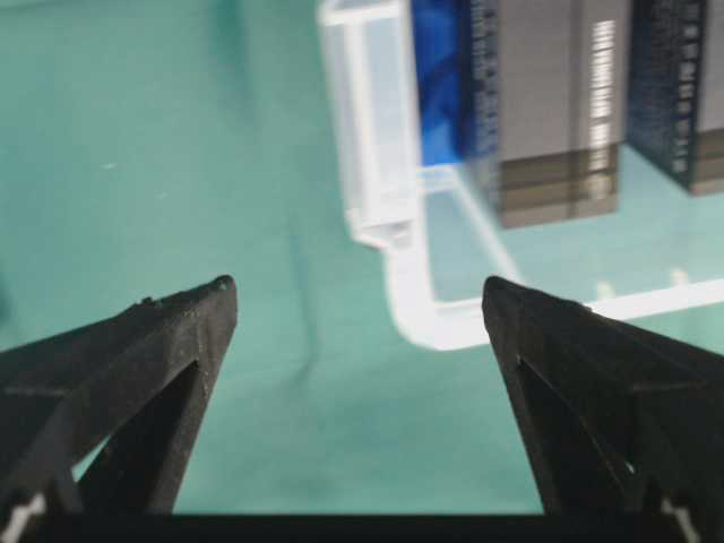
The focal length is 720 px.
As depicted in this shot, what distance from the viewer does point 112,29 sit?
1.194 feet

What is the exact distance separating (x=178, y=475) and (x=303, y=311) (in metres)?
0.32

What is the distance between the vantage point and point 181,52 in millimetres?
371

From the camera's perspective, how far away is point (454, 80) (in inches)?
14.57

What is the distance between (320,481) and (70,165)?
0.931 feet

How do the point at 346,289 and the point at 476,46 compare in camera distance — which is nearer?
the point at 476,46

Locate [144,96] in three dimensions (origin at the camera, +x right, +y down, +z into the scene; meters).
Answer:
(-0.109, -0.090, 0.380)

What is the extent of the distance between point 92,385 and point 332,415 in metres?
0.41

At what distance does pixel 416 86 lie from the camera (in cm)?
37.2

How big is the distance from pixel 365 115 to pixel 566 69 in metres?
0.10

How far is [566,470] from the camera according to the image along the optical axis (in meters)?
0.12

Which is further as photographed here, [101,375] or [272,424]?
[272,424]

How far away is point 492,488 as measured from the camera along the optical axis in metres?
0.55

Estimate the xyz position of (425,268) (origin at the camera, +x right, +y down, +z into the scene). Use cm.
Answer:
(2.8, 0.1, 26.8)

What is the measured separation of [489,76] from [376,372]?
0.802ft

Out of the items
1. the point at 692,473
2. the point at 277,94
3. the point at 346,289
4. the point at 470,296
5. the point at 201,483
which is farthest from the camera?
the point at 201,483

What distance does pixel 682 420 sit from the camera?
3.45 inches

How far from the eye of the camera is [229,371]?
471 millimetres

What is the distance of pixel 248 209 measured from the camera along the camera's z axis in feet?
1.37

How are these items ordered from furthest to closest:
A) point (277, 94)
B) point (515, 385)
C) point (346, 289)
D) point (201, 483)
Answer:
point (201, 483) → point (346, 289) → point (277, 94) → point (515, 385)

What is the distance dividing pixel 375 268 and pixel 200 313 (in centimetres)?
30.5

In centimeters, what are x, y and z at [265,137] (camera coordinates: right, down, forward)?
(-4.7, -7.1, 39.7)

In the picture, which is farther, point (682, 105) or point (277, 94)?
point (277, 94)
